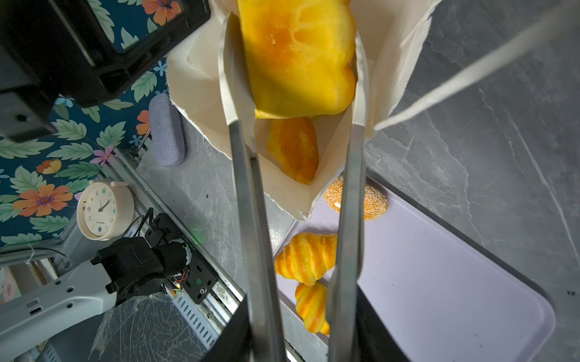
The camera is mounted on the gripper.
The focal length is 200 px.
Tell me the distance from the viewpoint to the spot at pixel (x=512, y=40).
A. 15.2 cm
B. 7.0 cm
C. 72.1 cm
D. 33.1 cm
D
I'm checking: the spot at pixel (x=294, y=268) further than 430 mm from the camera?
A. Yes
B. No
B
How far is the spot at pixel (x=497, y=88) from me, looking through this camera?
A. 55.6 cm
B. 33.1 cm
B
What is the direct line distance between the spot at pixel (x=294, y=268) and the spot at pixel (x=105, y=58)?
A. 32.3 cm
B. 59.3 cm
A
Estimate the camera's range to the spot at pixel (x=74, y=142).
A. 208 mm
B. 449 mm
B
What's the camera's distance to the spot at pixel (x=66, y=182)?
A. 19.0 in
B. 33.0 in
A
